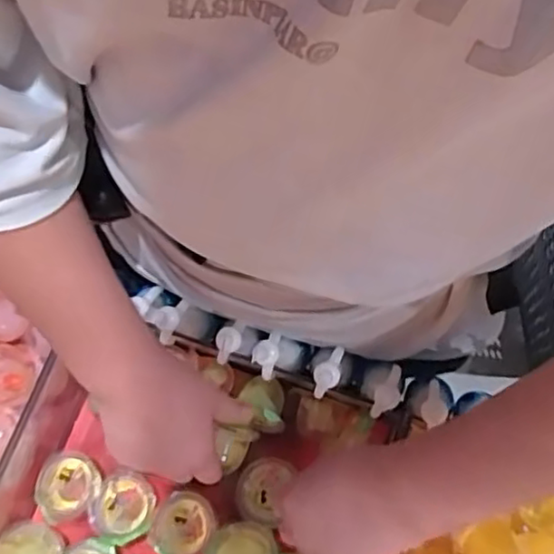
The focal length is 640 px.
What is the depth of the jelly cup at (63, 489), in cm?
58.3
